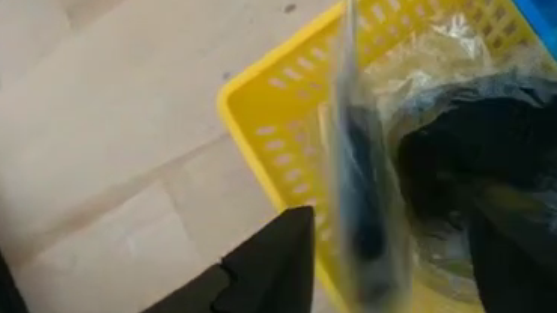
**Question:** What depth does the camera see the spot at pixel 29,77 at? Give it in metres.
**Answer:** 0.306 metres.

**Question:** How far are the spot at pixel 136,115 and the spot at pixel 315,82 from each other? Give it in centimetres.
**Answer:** 11.9 centimetres.

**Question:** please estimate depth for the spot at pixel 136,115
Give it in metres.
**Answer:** 0.280 metres.

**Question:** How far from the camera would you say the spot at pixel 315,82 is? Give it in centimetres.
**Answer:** 20.6 centimetres.

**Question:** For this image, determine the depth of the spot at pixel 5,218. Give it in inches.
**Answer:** 12.7 inches.

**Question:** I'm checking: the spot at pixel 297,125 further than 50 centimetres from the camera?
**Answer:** Nope.

